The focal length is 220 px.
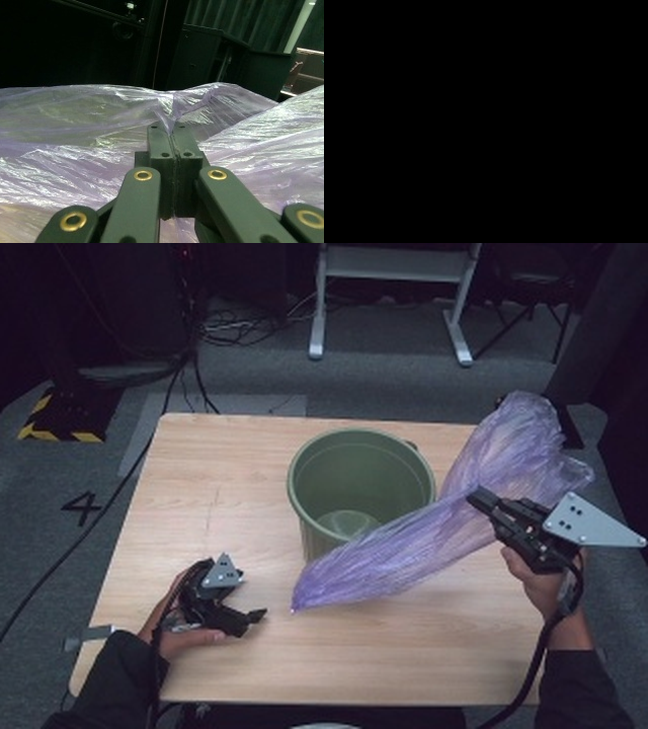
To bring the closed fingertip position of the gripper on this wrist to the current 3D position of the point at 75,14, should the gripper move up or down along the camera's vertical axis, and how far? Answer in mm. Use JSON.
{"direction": "up", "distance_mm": 636}

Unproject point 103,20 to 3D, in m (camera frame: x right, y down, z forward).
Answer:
(-0.366, -0.633, 1.355)

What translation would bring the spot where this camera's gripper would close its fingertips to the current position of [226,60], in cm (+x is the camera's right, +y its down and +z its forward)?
(57.8, -56.2, 192.4)

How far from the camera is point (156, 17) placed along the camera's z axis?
57.89 inches

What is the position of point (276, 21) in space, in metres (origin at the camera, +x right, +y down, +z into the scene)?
(0.980, -0.855, 1.947)

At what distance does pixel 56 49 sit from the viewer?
126.0 cm

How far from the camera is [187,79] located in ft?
5.532

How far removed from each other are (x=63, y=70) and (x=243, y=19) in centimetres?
164.4

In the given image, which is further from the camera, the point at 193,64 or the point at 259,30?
the point at 259,30

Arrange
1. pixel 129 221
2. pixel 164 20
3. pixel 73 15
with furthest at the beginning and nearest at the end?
pixel 164 20 > pixel 73 15 > pixel 129 221

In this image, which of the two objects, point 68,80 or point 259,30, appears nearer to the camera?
point 68,80

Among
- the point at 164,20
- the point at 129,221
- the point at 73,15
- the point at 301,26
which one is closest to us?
the point at 129,221

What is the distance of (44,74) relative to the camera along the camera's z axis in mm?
1265

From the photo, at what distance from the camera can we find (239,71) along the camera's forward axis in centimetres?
197.5

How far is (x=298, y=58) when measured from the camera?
5.346 ft

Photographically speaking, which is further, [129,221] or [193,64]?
[193,64]

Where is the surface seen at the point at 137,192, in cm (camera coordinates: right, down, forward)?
(-0.7, 2.0, 6.2)

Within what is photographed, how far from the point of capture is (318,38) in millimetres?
1786

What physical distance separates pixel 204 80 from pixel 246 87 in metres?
0.460

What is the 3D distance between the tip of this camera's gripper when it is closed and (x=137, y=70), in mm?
1536

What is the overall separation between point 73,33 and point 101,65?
0.277 m

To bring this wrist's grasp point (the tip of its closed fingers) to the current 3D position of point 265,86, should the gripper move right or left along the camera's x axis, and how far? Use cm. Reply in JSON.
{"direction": "right", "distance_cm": 77.6}

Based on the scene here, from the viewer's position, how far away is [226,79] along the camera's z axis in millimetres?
2094

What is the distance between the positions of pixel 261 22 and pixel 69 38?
1.651m

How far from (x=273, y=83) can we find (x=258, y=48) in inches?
21.43

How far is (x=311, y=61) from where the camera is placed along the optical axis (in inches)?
62.85

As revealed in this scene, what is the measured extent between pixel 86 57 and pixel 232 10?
4.541ft
